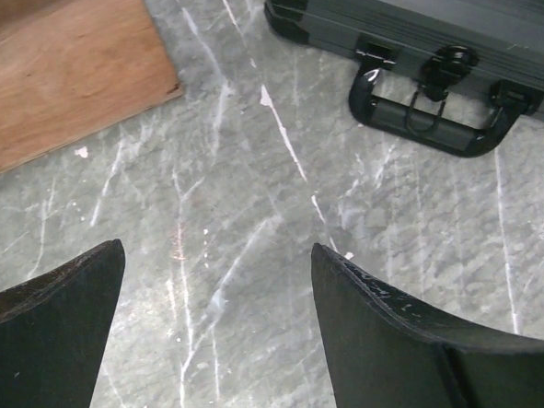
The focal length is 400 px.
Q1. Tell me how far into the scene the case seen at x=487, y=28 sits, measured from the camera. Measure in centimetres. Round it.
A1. 30 centimetres.

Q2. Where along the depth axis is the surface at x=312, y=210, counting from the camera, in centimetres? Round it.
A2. 36 centimetres.

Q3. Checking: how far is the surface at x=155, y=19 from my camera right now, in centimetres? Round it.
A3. 38 centimetres.

